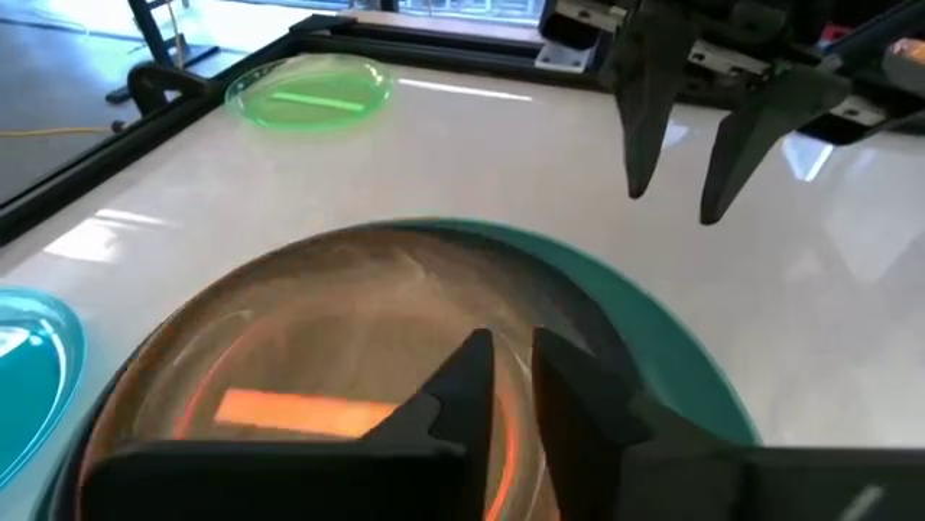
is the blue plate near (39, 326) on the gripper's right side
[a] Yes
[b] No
[b]

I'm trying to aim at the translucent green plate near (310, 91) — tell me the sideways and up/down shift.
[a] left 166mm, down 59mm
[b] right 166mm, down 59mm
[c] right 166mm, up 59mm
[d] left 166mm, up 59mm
[d]

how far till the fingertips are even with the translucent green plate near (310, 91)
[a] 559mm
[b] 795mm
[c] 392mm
[c]

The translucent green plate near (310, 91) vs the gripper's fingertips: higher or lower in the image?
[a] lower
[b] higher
[b]

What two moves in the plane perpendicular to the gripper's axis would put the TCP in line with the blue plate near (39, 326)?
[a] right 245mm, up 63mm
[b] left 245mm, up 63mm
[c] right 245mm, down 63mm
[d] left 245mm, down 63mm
[d]

